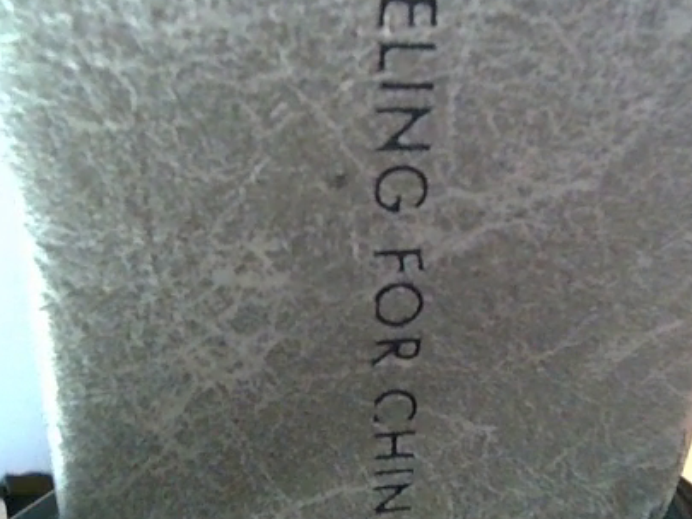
Camera distance of the case at (387, 274)?
6.3 centimeters.
How far is the case at (387, 274) located from the spot at (361, 518)?
2.7 centimeters.
What's the camera depth reading for the spot at (361, 518)?
7.1 centimeters.
